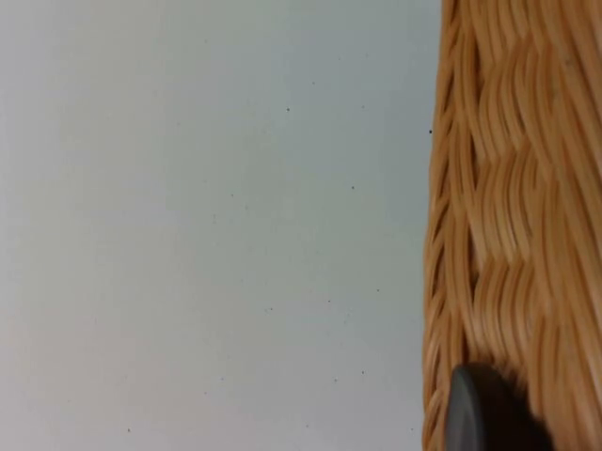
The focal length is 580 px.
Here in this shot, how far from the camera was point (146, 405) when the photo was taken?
26.9 cm

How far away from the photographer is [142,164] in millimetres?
289

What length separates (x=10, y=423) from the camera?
0.251m

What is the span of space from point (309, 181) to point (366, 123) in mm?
41

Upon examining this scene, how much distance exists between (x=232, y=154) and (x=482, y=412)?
8.98 inches

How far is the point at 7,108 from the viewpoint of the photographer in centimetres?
27.6

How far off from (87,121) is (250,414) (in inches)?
6.48

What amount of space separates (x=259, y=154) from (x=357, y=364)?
0.119 m

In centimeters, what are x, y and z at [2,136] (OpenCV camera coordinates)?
(-14.2, -4.7, 27.3)

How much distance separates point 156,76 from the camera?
0.301 metres

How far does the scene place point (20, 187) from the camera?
0.271 meters

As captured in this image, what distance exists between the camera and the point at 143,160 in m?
0.290

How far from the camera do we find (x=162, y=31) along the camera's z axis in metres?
0.307

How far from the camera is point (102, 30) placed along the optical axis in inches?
11.74

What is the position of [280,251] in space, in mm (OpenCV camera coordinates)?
(-12, 8, 294)

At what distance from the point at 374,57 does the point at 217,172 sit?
99 mm

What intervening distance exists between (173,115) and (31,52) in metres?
0.073

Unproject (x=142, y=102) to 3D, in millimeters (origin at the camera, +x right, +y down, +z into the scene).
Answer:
(-83, -68, 296)
